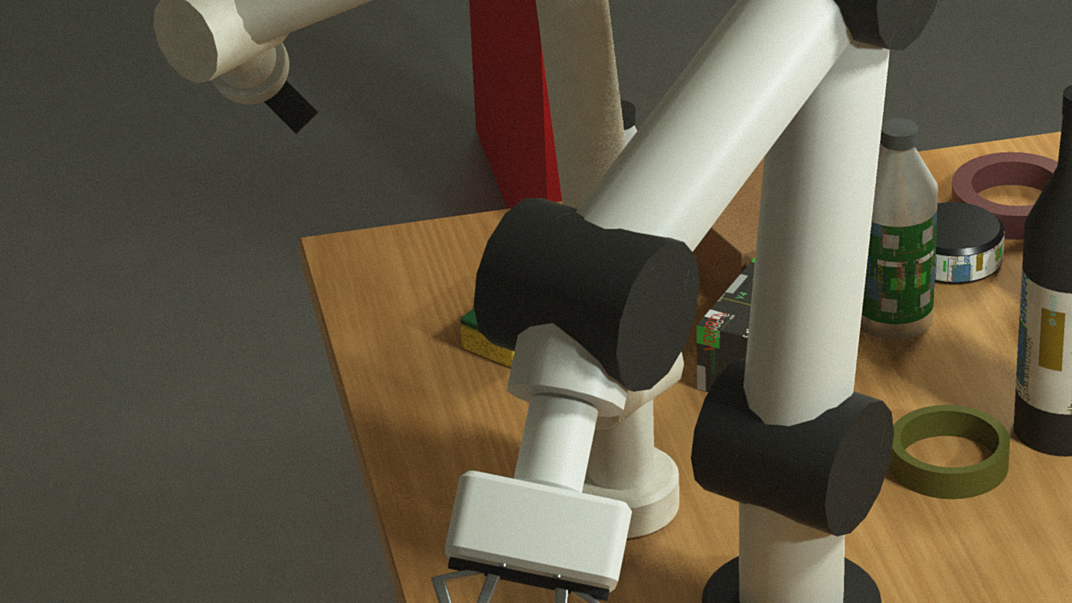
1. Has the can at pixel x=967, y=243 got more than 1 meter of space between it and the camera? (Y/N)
Y
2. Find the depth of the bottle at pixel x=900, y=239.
approximately 2.57 meters
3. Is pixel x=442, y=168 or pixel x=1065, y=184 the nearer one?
pixel x=1065, y=184
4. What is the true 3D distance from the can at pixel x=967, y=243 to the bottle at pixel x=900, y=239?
approximately 0.13 meters
